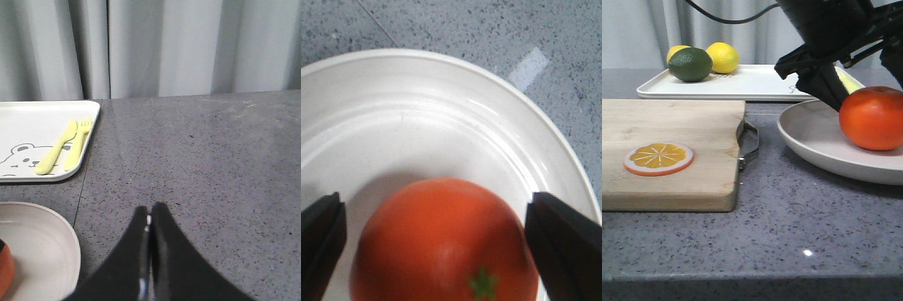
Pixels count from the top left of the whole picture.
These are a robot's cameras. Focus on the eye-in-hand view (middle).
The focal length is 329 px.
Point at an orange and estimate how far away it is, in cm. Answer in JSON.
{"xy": [446, 250], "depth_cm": 9.7}
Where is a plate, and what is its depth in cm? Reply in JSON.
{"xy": [402, 126], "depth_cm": 16.9}
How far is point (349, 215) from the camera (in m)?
0.150
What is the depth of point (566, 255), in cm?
8.8
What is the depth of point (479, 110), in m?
0.180
